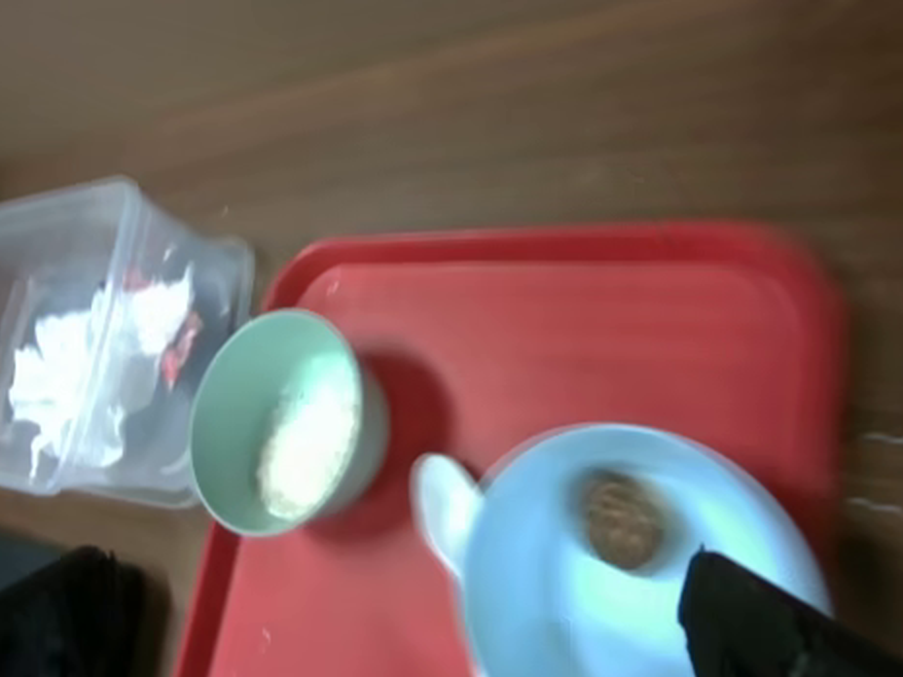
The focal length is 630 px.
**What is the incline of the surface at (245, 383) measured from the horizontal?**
~62°

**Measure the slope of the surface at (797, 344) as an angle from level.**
~42°

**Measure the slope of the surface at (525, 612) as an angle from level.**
~65°

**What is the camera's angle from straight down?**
~32°

